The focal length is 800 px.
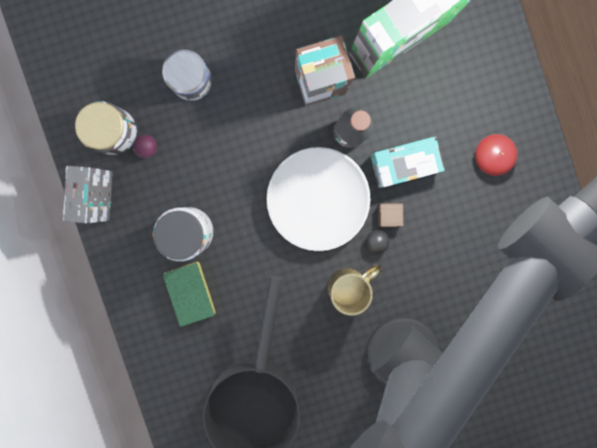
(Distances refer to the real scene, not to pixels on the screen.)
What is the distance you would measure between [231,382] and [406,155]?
529 mm

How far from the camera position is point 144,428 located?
1892mm

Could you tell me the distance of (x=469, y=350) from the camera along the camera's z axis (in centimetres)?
107.1

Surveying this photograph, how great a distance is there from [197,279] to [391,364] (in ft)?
1.291

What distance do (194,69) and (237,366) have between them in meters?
0.531

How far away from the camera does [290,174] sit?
147.4 centimetres

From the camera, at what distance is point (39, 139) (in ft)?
6.027

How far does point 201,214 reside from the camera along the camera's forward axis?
1414 mm

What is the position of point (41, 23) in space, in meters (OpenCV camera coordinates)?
(-0.470, -0.366, 1.473)

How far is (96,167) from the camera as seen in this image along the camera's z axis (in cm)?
148.3

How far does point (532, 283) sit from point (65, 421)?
832 mm

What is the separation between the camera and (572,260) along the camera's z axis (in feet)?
3.583

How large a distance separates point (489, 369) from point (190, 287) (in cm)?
60.5

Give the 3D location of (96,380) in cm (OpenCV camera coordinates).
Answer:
(-41.5, 32.0, 165.5)

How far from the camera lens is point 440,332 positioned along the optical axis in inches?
59.15

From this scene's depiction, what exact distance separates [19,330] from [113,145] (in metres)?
0.344

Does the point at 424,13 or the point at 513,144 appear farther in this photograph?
the point at 513,144

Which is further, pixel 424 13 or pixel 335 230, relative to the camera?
pixel 335 230

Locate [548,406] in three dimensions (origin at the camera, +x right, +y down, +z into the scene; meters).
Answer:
(0.473, 0.345, 1.510)

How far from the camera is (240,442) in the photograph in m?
1.498
